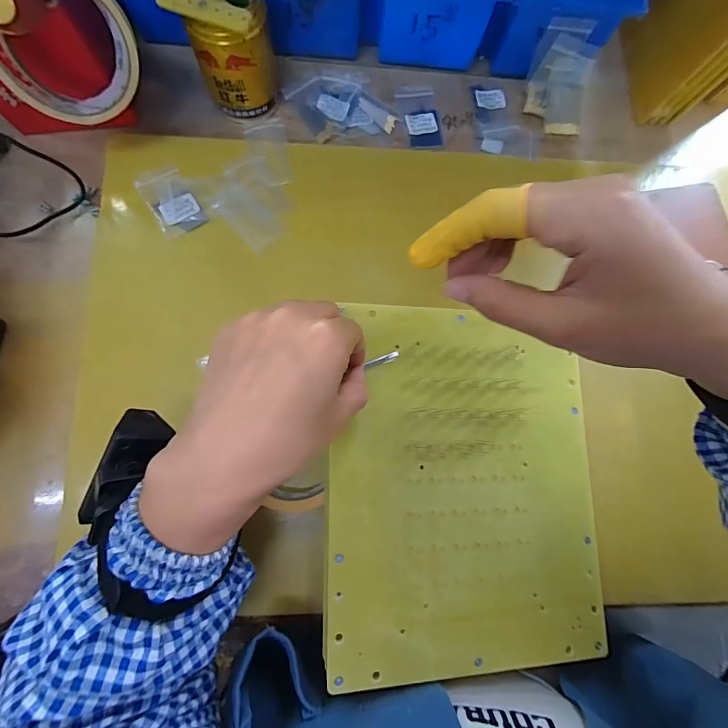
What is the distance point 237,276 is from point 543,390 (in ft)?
0.868

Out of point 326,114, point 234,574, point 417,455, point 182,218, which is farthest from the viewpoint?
point 326,114

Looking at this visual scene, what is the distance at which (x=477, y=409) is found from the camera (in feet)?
0.888

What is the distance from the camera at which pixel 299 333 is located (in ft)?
0.569

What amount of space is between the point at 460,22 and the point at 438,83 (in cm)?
5.0

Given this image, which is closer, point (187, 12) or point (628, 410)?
point (187, 12)

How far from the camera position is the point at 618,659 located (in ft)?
1.051

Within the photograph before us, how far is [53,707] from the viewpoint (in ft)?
0.564

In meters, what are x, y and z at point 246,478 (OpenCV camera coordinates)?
(-0.051, 0.049, 0.160)

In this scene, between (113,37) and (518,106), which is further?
(518,106)

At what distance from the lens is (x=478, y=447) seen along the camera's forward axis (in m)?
0.267

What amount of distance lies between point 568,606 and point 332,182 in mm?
383

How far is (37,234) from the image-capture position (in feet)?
1.030

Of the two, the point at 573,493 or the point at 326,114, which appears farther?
the point at 326,114

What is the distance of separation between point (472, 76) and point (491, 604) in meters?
0.475

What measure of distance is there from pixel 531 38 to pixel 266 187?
0.278 meters

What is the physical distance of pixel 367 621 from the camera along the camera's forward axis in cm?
23.6

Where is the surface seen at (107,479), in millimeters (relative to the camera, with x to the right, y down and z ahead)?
(-138, 62, 201)

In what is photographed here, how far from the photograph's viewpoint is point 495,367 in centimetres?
28.0

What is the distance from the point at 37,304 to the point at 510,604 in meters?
0.431

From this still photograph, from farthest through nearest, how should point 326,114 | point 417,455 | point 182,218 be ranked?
1. point 326,114
2. point 182,218
3. point 417,455

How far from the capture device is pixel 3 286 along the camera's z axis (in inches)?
12.29

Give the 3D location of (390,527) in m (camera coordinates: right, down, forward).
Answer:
(0.018, 0.107, 0.245)
